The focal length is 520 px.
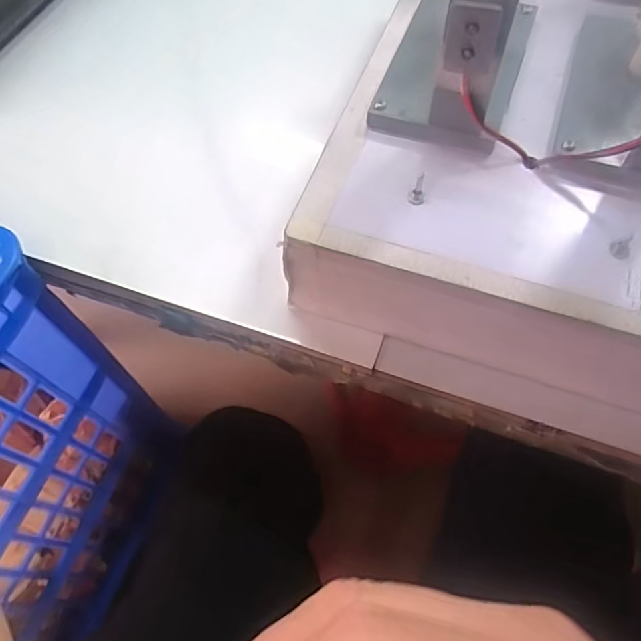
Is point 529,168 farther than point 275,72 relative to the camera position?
No

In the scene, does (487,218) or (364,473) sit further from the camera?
(364,473)

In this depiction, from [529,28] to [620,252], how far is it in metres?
0.159

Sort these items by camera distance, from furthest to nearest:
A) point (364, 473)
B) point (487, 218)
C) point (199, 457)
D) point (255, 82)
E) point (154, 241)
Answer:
point (364, 473) > point (199, 457) > point (255, 82) > point (154, 241) > point (487, 218)

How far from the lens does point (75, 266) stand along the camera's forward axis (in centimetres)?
33.8

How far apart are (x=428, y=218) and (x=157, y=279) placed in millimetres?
178

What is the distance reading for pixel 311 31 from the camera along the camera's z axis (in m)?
0.503

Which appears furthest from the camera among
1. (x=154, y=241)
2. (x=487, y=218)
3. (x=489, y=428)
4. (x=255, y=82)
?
(x=255, y=82)

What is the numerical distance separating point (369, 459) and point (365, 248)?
0.705 m

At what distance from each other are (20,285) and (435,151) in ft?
0.903

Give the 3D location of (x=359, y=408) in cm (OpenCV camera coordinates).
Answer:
(6.5, 14.7, 87.6)

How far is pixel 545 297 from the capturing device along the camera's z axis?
0.236 m

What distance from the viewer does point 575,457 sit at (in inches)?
11.23

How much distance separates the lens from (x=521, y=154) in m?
0.275

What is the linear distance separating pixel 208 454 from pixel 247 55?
1.394 ft

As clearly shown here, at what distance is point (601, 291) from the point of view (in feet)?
0.778

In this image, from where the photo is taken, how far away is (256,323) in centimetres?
32.1

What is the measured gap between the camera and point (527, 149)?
10.91 inches

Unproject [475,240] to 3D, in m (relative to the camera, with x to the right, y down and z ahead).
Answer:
(0.075, -0.039, 0.254)

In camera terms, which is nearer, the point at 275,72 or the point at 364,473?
the point at 275,72

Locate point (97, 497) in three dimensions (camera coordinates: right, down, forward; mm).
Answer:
(-222, 176, 522)

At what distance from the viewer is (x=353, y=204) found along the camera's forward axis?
0.868 feet

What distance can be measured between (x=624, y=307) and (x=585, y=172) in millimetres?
77
